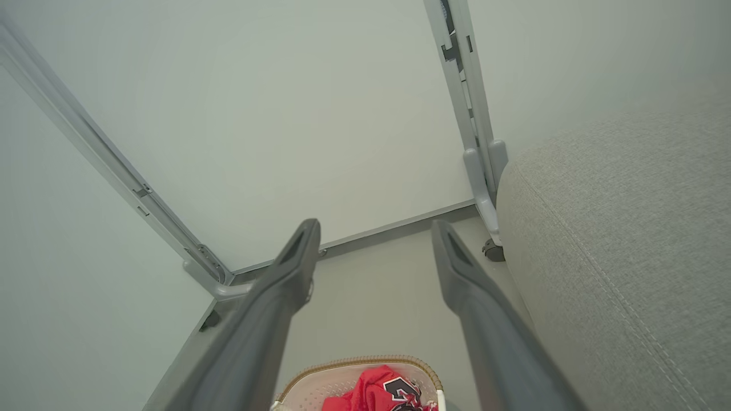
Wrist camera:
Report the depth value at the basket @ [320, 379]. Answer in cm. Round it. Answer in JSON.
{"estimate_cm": 51}
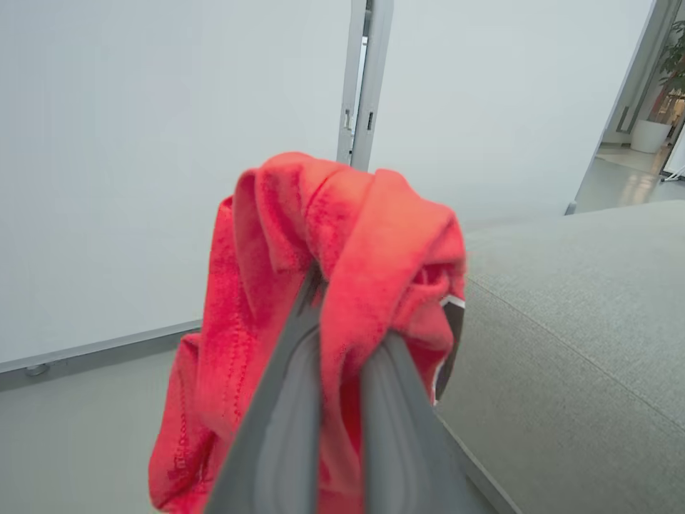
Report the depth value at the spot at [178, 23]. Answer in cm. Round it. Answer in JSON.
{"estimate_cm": 46}
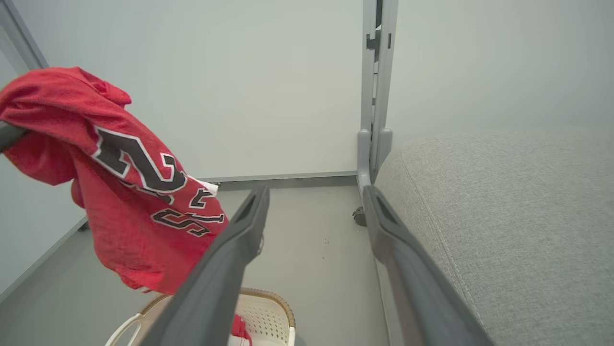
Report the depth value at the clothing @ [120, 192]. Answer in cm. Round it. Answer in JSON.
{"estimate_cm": 21}
